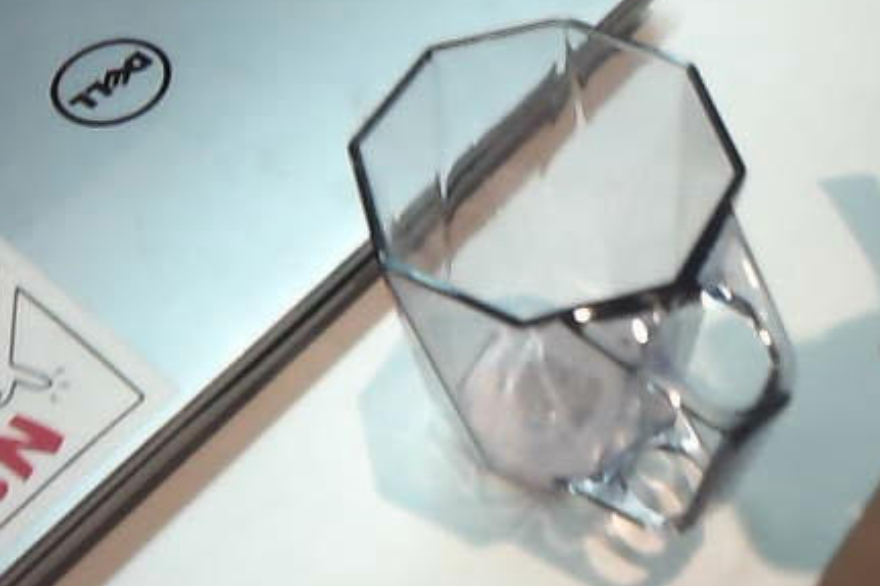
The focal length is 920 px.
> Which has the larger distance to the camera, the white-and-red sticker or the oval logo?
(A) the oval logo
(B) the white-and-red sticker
(A) the oval logo
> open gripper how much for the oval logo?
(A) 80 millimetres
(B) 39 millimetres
(B) 39 millimetres
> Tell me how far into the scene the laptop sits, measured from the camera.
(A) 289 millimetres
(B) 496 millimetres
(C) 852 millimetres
(A) 289 millimetres
